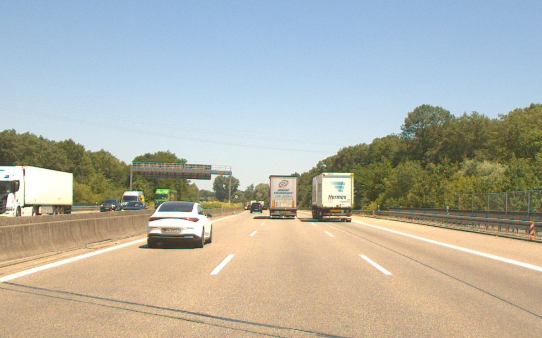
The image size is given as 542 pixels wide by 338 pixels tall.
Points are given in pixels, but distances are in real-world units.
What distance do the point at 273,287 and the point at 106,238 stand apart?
14268 mm

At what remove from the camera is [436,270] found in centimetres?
1761

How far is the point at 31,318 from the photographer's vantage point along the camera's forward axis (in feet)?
33.8

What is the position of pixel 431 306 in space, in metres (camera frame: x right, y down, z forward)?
(2.49, 2.04, 11.34)

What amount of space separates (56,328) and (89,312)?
137 centimetres

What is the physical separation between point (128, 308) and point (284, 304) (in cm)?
241

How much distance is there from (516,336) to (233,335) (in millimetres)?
3385

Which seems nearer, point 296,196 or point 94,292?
point 94,292

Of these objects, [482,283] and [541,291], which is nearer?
[541,291]

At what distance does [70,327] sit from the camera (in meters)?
9.49

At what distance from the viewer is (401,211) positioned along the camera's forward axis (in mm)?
72605

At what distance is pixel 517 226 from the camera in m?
33.7

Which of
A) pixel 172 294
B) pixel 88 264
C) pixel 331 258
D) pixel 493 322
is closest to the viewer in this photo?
pixel 493 322

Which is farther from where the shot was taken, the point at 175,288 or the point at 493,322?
the point at 175,288

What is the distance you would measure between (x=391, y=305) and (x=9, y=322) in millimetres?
5573

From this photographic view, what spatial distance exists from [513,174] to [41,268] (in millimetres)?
54300

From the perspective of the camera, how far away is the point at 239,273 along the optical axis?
54.9 ft

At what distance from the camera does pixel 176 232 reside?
2161cm

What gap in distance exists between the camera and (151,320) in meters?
9.98

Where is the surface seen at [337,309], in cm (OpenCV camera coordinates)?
(100, 201, 1101)

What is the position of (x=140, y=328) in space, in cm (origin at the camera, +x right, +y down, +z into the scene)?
(-165, 192, 935)

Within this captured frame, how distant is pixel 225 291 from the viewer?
43.5ft

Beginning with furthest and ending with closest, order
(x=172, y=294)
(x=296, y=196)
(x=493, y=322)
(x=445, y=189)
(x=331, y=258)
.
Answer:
1. (x=445, y=189)
2. (x=296, y=196)
3. (x=331, y=258)
4. (x=172, y=294)
5. (x=493, y=322)
